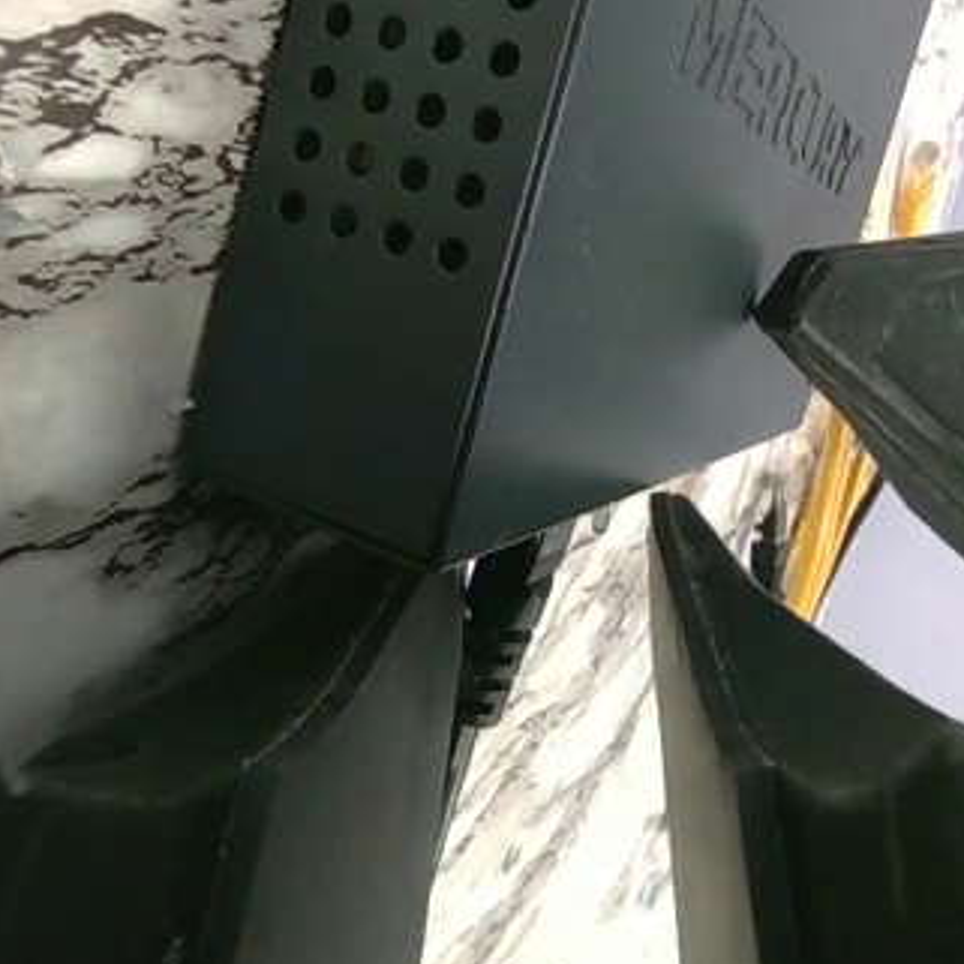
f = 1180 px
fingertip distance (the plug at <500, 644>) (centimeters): 1.7
